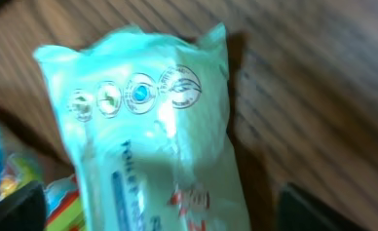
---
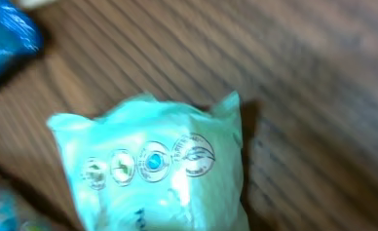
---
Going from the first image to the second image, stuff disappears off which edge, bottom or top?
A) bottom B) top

A

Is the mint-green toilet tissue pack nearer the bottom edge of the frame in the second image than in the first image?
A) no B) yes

B

